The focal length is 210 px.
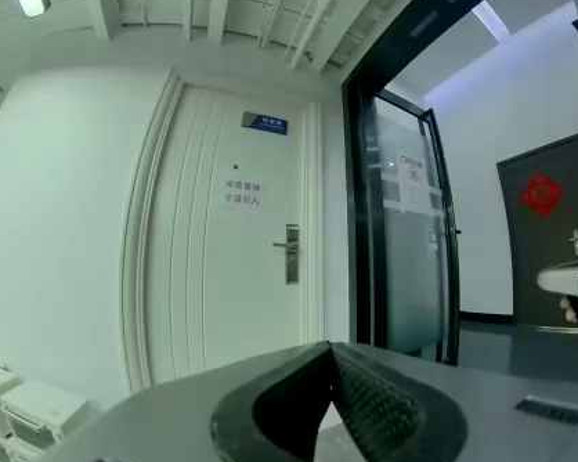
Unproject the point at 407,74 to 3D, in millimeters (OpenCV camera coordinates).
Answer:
(2680, -3907, 3852)

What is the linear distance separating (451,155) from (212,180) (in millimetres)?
4998

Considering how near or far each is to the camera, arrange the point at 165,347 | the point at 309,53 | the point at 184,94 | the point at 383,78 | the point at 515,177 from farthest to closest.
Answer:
the point at 515,177
the point at 309,53
the point at 383,78
the point at 184,94
the point at 165,347

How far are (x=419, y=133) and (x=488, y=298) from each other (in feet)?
11.257

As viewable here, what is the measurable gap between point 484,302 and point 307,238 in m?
3.989

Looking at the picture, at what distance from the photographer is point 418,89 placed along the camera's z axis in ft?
13.615

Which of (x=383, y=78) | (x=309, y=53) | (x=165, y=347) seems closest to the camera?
(x=165, y=347)

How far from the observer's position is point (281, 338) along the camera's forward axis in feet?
3.536

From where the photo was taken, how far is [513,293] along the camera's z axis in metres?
2.230

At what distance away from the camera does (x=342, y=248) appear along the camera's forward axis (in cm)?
129.1

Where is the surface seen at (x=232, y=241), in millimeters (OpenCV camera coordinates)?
(-300, 54, 1125)

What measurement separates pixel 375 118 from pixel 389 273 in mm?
1197

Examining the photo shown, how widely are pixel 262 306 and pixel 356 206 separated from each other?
833 mm

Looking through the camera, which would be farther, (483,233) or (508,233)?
(483,233)

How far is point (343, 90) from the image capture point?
5.366ft

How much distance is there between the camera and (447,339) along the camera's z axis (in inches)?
47.72

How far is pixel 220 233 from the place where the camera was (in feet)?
3.663

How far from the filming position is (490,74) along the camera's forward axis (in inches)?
104.74

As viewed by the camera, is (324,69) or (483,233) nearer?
(324,69)

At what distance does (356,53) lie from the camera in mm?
1531

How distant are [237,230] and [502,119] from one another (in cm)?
523.6

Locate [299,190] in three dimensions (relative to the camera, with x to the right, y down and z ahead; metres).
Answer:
(0.063, -0.261, 1.326)
